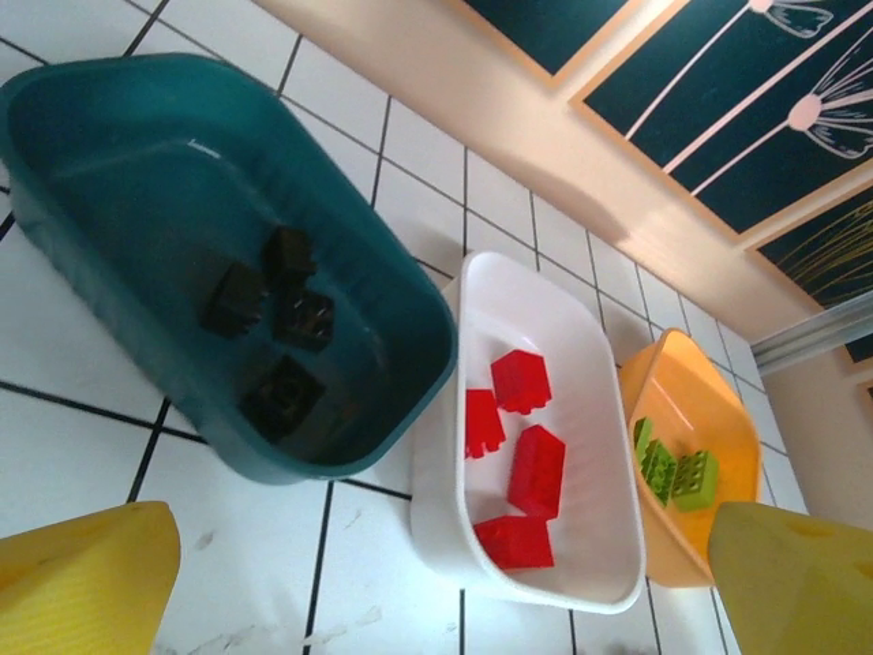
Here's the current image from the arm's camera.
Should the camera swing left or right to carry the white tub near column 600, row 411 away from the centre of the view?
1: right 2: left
2
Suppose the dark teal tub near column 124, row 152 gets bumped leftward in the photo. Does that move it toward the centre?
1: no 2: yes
1
